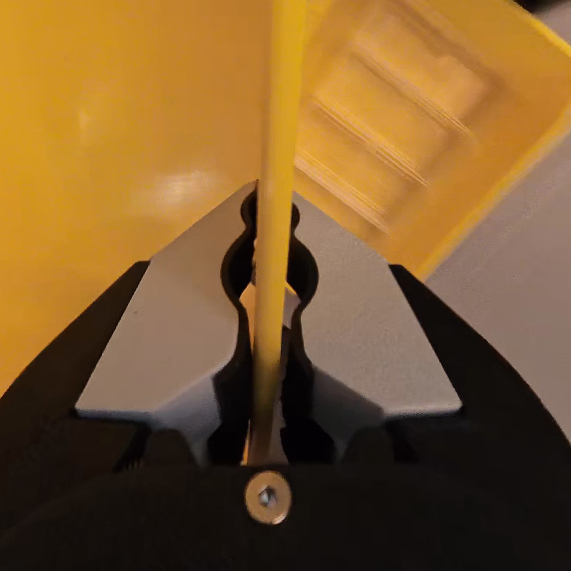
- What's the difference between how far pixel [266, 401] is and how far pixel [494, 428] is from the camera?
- about 31 mm
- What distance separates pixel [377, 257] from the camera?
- about 98 mm
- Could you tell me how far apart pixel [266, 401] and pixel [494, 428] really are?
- about 48 mm
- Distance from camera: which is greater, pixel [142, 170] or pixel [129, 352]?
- pixel [142, 170]
